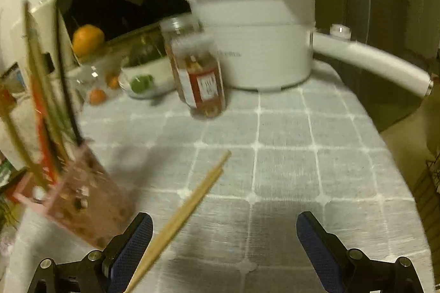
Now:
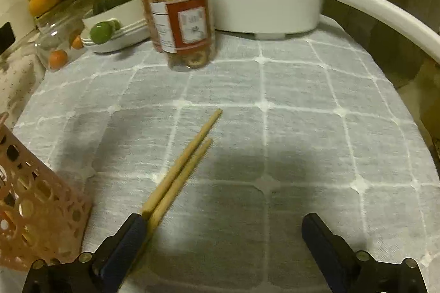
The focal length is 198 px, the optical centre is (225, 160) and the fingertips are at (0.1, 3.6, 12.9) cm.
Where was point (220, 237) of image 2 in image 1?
[219, 230]
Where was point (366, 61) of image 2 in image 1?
[348, 102]
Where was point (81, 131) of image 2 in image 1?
[125, 158]
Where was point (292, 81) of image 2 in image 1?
[280, 127]
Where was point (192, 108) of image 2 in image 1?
[207, 148]
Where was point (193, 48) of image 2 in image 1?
[208, 104]
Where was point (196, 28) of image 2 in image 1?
[210, 90]
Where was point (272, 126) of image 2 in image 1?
[260, 160]
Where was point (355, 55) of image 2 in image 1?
[339, 98]
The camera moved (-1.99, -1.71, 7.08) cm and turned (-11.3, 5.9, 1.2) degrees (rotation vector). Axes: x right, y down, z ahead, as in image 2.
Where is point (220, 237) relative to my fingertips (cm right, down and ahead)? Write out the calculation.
In image 1: (219, 230)
Lens distortion: small
With the camera's turn undone = (219, 230) rotated by (11.3, -5.9, -1.2) degrees = (200, 189)
Disparity in y = 189 − 237 = -48 px
Pixels from centre = 189 − 160 = 29 px
Depth = (focal length × move down − pixels from centre × move ahead) ÷ disparity = (198 × (-1.71) − 29 × 7.08) ÷ (-48) = (-338.58 − 205.32) ÷ (-48) = -543.9 ÷ (-48) = 11.3 cm
Right of the camera ≈ -0.3 cm
Down from the camera ≈ 4.7 cm
Offset = (right, down, depth) − fingertips = (-0.3, 4.7, 11.3) − (0.1, 3.6, 12.9) = (-0.4, 1.1, -1.6) cm
If I closed now, would that point be between the fingertips? yes
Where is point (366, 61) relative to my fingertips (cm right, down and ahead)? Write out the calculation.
In image 1: (348, 102)
Lens distortion: too large to triangulate
Estimated depth ≈ 19.6 cm
Right of the camera ≈ 19.5 cm
Down from the camera ≈ -13.8 cm
Offset = (right, down, depth) − fingertips = (19.5, -13.8, 19.6) − (0.1, 3.6, 12.9) = (19.4, -17.4, 6.7) cm
If I closed now, would that point be between the fingertips? no
